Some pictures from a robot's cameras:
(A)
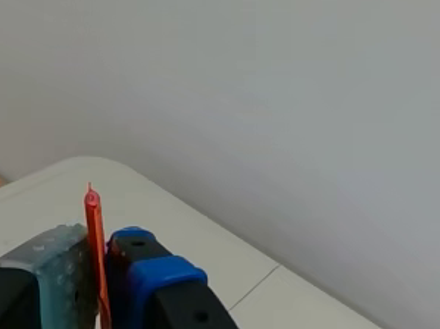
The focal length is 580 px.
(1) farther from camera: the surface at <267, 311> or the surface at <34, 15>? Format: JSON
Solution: {"estimate": "surface at <34, 15>"}
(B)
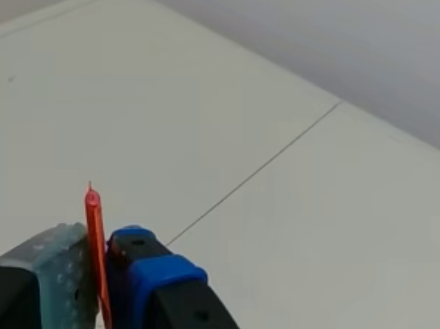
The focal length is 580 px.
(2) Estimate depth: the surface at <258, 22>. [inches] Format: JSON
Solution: {"estimate_in": 25.3}
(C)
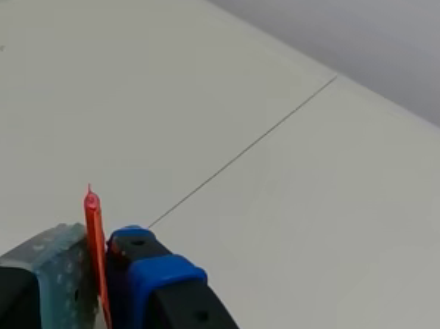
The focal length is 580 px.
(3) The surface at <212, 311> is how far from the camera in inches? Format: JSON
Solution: {"estimate_in": 3.6}
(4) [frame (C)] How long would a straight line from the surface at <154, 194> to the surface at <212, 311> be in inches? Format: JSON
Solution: {"estimate_in": 11.7}
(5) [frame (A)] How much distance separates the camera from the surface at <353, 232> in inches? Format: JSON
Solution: {"estimate_in": 25.8}
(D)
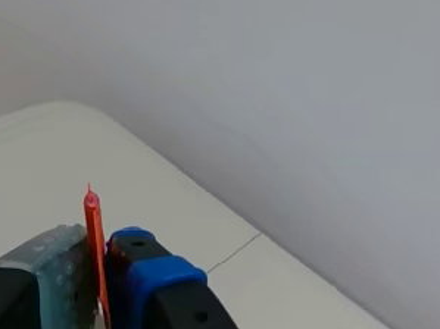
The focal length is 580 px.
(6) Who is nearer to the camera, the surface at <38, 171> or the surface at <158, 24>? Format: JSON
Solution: {"estimate": "surface at <38, 171>"}
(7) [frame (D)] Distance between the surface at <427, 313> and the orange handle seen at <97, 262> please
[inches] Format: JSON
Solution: {"estimate_in": 22.2}
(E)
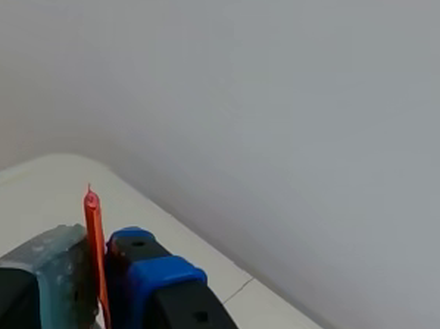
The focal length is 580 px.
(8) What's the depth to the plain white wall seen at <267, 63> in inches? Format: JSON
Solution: {"estimate_in": 24.4}
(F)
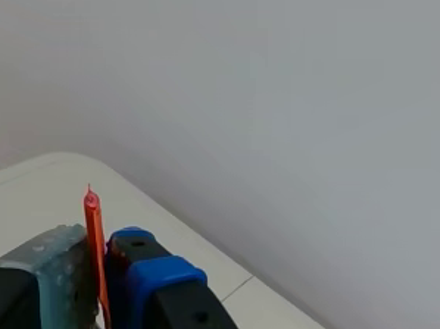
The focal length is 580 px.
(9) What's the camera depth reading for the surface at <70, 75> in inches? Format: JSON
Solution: {"estimate_in": 30.5}
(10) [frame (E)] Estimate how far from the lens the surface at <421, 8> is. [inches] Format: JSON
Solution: {"estimate_in": 20.9}
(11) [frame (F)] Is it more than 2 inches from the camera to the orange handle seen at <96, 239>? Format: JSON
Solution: {"estimate": true}
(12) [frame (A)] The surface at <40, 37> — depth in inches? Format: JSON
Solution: {"estimate_in": 31.7}
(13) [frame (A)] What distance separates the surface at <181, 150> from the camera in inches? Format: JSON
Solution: {"estimate_in": 29.3}
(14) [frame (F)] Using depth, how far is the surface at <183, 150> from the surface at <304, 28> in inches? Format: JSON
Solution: {"estimate_in": 8.3}
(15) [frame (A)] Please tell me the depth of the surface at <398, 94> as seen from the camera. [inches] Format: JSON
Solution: {"estimate_in": 22.9}
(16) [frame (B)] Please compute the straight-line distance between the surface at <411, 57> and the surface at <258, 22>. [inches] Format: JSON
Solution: {"estimate_in": 6.4}
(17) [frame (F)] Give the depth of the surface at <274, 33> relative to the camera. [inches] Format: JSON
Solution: {"estimate_in": 23.9}
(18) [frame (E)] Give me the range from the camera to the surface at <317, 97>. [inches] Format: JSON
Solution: {"estimate_in": 23.8}
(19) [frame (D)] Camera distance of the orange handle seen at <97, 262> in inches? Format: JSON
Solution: {"estimate_in": 4.8}
